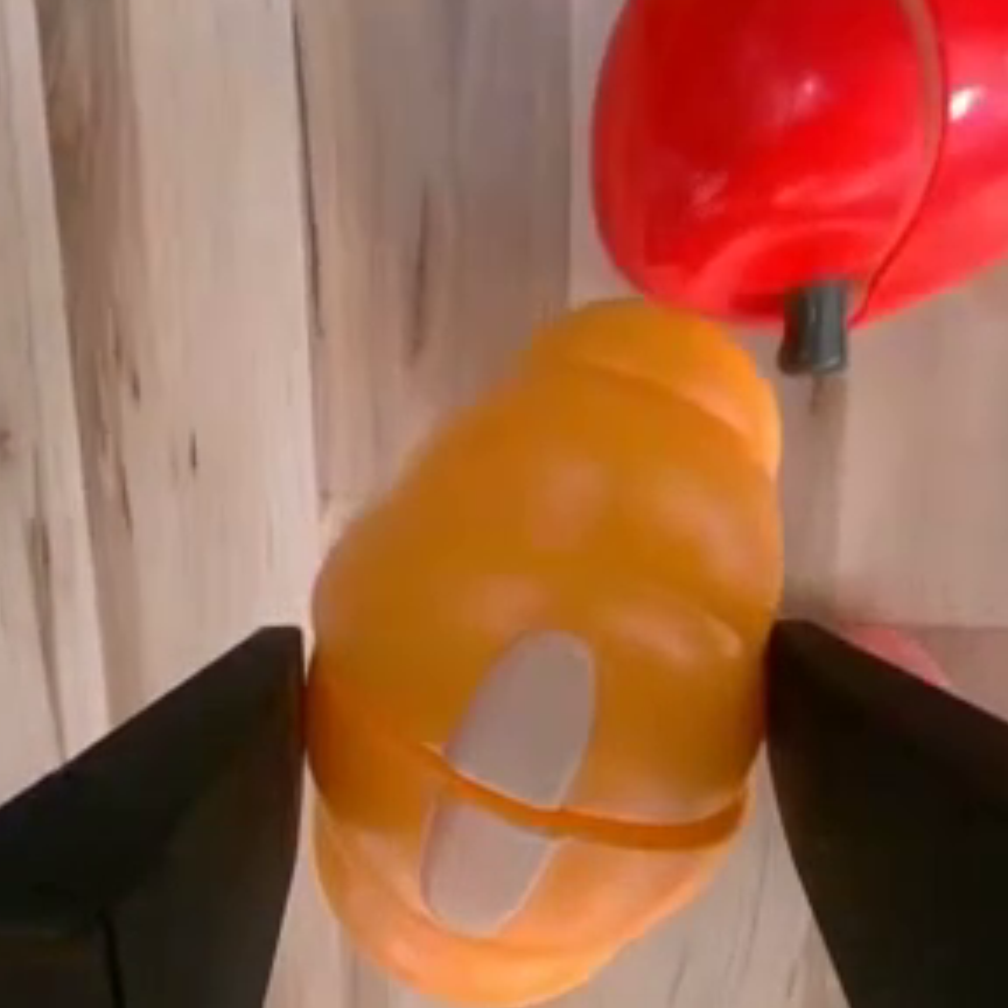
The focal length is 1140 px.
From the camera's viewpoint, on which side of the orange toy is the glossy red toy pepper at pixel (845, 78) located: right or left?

right

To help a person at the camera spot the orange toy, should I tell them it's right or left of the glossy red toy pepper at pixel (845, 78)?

left

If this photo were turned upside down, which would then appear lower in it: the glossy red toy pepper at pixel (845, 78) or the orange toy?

the glossy red toy pepper

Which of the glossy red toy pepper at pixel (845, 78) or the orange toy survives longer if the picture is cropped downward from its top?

the orange toy

